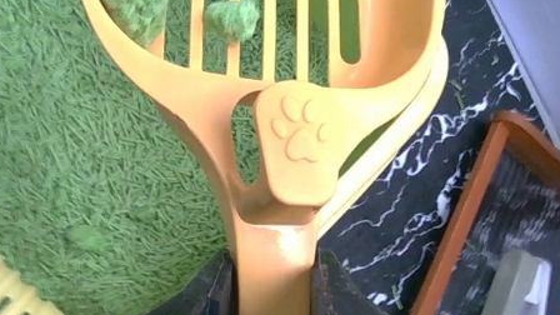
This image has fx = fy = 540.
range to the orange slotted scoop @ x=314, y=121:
4 inches
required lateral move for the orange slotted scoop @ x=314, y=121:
Right
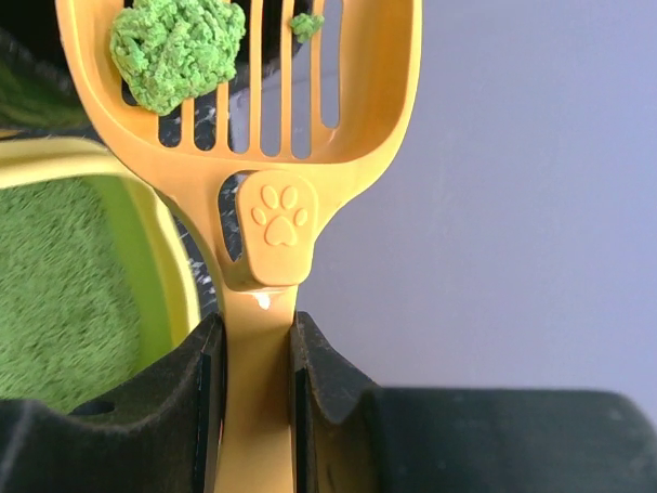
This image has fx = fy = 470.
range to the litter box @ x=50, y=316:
18 inches
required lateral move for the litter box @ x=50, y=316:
Left
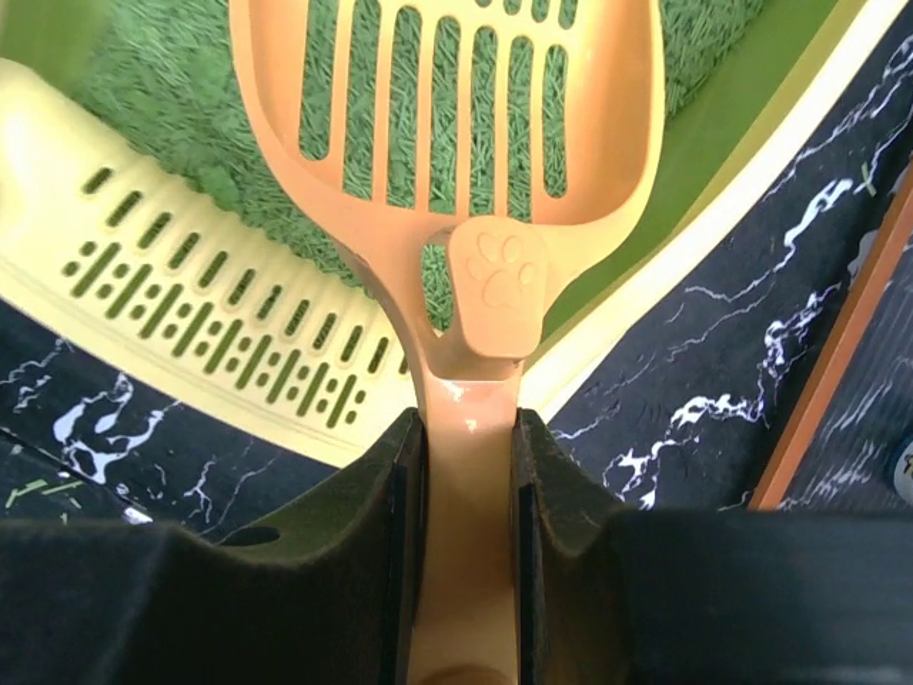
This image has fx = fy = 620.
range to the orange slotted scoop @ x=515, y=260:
5 inches
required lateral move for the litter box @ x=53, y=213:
Left
